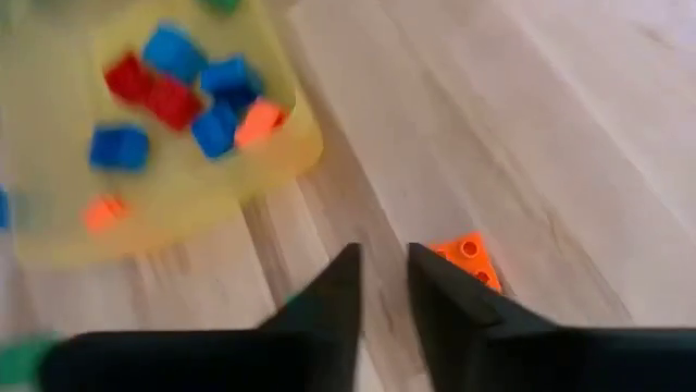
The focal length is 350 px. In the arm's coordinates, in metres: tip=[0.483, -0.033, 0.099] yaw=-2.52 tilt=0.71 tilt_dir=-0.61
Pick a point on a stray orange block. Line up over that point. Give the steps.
Stray orange block: at (470, 258)
Spot straight below the gripper: (421, 280)
Offset right in the picture ~ 0.028 m
Offset up in the picture ~ 0.010 m
Picture right, in the arm's axes = (cos(yaw), sin(yaw)) = (cos(-2.52), sin(-2.52)) = (-0.813, -0.582)
Picture up, in the arm's axes = (-sin(yaw), cos(yaw)) = (0.582, -0.813)
Move = offset right * picture right + offset up * picture up = 0.028 * (-0.813, -0.582) + 0.010 * (0.582, -0.813) = (-0.017, -0.024) m
Goal = tip + move = (0.483, -0.033) + (-0.017, -0.024) = (0.466, -0.057) m
Length of the move = sqrt((-0.017)**2 + (-0.024)**2) = 0.029 m
Already lined up (within 0.02 m)? 0.029 >= 0.02, so no
